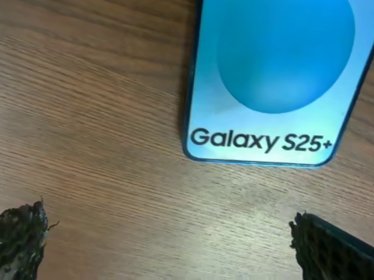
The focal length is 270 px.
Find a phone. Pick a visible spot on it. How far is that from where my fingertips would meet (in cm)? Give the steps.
Where the fingertips would meet: at (172, 226), depth: about 9.5 cm
Phone: at (282, 65), depth: about 11.3 cm
Forward = object depth - fingertip depth = 11.3 - 9.5 = 1.8 cm
Right of the fingertips: about 4.6 cm
Down from the fingertips: about -6.2 cm
Total distance = sqrt(forward^2 + right^2 + down^2) = sqrt(1.8^2 + 4.6^2 + (-6.2)^2) = 7.9 cm
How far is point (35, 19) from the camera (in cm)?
10.9
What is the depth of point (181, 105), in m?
0.127
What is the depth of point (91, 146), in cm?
13.5
